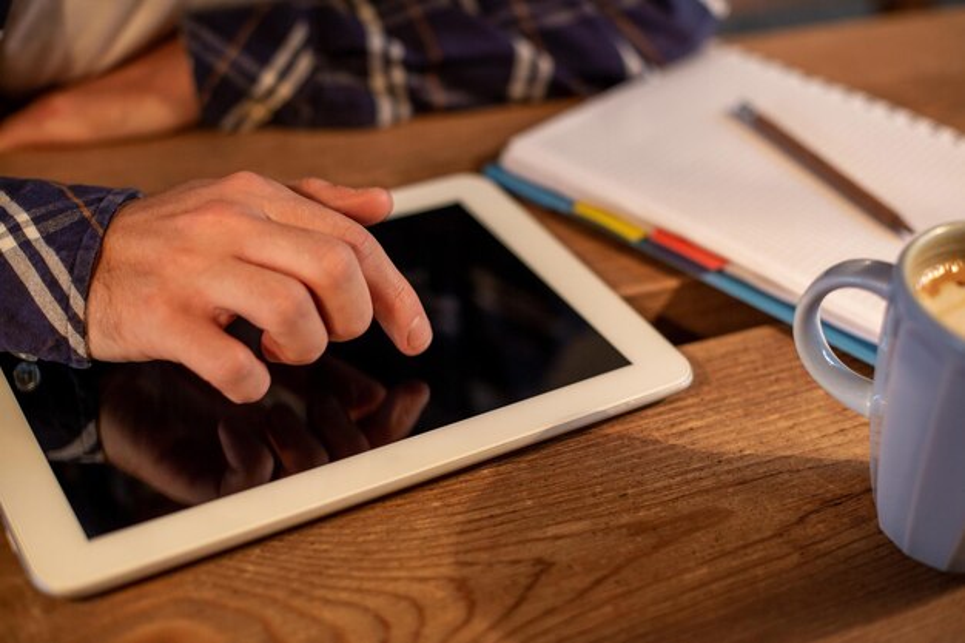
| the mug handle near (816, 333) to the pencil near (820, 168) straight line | 19 centimeters |
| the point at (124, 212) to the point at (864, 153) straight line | 36 centimeters |
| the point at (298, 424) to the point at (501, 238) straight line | 15 centimeters |
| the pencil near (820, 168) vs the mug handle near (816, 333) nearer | the mug handle |
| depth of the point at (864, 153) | 79 centimeters |
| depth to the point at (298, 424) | 63 centimeters |
